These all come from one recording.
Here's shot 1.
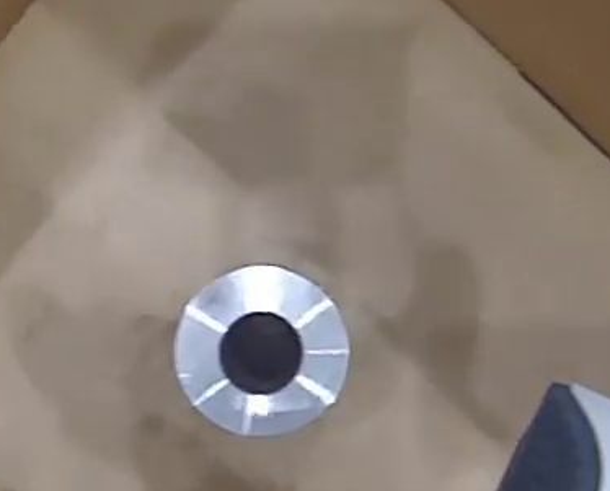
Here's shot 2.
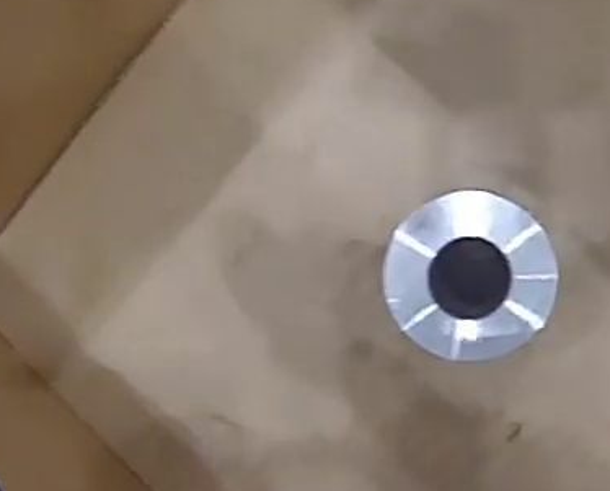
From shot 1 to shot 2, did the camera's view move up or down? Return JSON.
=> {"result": "down"}
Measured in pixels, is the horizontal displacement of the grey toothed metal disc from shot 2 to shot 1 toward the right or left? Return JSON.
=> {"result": "left"}
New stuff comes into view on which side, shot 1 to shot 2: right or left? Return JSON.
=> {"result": "left"}
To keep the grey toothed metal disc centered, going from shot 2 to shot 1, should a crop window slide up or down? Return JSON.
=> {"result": "down"}
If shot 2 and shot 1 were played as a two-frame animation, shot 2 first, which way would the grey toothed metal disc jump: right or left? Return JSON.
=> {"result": "left"}
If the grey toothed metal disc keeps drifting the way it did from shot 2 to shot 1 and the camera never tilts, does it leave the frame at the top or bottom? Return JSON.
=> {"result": "bottom"}
